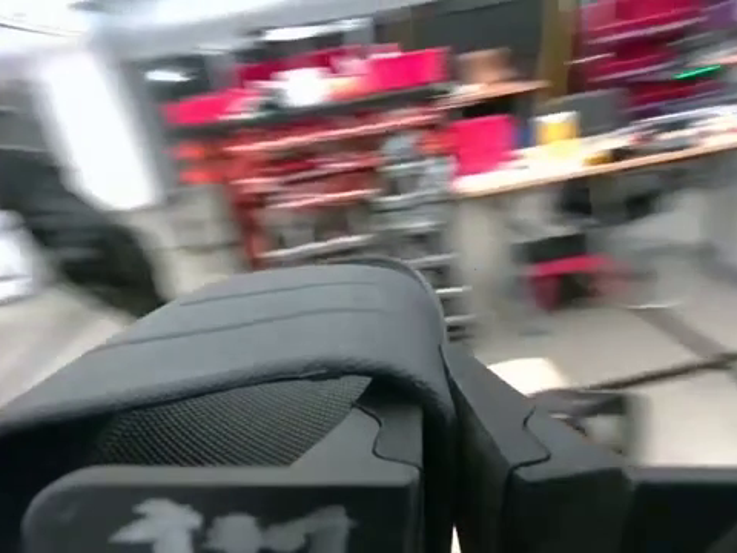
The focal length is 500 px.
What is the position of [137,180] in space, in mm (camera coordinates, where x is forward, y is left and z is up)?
(4938, 2272, 944)

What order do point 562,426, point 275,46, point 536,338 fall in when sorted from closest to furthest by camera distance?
point 562,426
point 536,338
point 275,46

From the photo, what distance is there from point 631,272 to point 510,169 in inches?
43.01

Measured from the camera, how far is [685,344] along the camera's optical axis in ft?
7.049

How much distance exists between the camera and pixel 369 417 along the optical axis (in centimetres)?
7.1

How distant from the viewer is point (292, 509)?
0.036m

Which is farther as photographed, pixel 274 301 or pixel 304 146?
pixel 304 146

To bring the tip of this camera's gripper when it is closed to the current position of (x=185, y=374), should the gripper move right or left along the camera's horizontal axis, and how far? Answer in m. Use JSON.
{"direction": "left", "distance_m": 0.043}

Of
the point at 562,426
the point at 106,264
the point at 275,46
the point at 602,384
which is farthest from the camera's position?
the point at 275,46

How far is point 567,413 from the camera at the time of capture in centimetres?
63.2

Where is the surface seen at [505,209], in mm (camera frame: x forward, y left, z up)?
(2476, -685, 333)

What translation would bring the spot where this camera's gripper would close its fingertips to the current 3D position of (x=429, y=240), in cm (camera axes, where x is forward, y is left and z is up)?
(207.5, -25.3, 17.7)

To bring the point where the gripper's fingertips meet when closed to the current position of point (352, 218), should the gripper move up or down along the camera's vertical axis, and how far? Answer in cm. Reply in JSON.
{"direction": "up", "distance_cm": 26.9}

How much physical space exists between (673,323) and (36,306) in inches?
169.85

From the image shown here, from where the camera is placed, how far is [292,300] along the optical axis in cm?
10.8

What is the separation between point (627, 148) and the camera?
212.9 cm

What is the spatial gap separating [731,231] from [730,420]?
4.411 ft

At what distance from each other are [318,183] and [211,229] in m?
0.738

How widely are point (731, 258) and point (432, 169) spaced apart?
1927 mm

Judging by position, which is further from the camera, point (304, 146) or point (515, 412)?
point (304, 146)

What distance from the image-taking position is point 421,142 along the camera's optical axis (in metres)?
2.061

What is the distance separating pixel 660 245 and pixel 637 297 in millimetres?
646

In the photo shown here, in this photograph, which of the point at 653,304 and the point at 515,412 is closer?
the point at 515,412

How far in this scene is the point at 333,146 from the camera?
2.070 metres

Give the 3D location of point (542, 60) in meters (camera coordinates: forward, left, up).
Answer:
(4.526, -1.595, 1.976)

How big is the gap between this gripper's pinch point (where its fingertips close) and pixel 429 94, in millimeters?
2054

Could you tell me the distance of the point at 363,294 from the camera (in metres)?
0.109
